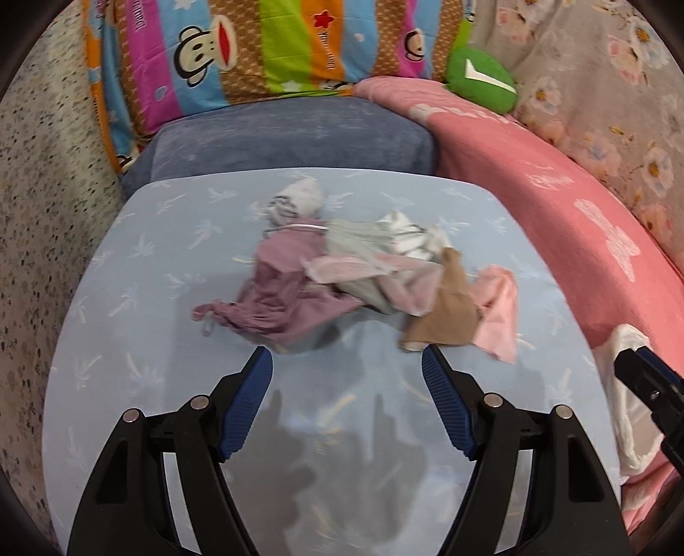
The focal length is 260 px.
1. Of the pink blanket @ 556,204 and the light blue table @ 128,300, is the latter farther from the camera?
No
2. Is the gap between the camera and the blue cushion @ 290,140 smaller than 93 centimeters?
Yes
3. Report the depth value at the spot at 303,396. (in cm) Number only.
18.3
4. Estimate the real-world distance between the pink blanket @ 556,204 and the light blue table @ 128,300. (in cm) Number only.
68.4
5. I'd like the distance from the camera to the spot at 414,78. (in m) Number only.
0.809
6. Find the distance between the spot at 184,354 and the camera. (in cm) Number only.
18.9
